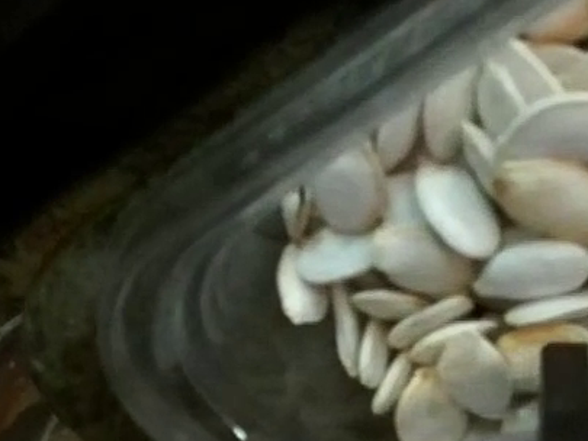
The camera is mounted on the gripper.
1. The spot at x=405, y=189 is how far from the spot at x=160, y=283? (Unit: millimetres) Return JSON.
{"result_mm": 37}
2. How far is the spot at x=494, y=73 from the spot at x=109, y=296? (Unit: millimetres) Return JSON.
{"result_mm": 58}
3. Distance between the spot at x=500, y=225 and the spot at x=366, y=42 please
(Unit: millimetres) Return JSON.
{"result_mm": 49}
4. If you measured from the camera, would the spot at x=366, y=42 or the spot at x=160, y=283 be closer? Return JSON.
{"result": "spot at x=366, y=42"}
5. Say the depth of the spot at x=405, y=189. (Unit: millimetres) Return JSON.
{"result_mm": 156}
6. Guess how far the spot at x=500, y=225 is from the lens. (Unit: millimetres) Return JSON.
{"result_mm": 158}
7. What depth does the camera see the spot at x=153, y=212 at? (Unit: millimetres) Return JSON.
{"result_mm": 137}
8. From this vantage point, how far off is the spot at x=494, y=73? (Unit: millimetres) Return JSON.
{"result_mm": 145}
